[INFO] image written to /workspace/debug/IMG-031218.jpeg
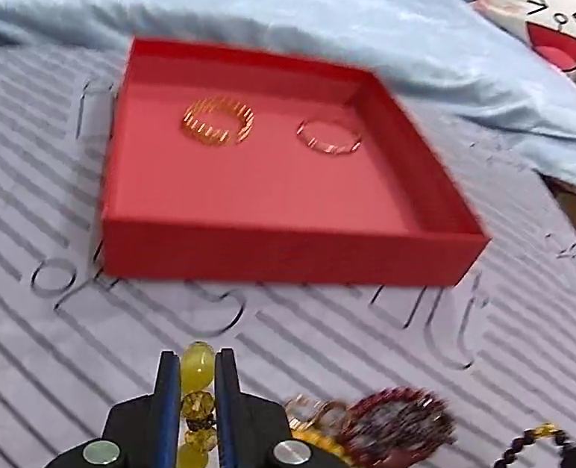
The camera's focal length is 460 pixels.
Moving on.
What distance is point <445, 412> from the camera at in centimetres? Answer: 24.0
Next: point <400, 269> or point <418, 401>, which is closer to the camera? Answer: point <418, 401>
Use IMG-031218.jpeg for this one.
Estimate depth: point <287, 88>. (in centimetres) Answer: 44.0
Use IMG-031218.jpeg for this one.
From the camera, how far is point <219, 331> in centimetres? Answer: 24.3
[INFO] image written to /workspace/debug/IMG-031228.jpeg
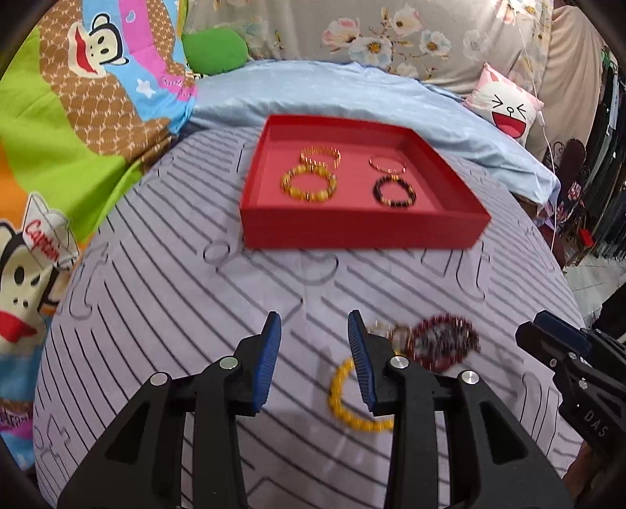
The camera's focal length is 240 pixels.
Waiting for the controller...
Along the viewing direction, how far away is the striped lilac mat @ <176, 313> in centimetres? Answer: 16.5
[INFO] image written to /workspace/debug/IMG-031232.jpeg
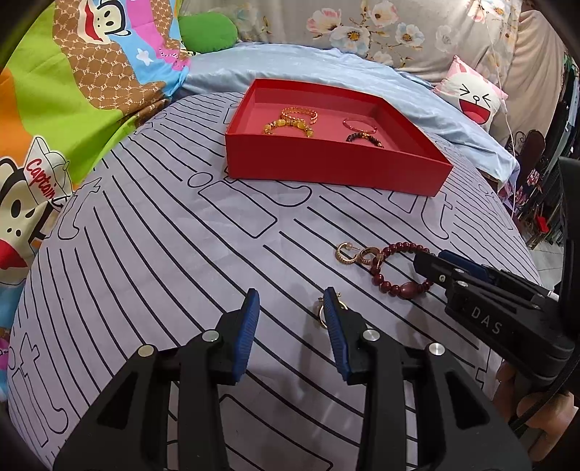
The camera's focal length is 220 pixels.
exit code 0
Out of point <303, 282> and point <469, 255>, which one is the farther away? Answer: point <469, 255>
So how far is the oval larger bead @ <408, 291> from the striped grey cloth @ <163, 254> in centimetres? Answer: 18.7
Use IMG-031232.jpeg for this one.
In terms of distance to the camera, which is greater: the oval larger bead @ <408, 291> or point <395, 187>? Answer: point <395, 187>
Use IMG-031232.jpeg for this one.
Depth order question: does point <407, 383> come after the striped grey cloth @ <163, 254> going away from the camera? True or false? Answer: False.
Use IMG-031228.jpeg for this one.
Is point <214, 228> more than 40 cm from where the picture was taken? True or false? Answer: False.
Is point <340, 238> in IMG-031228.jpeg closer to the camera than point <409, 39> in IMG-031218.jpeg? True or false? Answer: True.
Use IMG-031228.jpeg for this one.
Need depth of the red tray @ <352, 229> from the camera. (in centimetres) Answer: 19.7
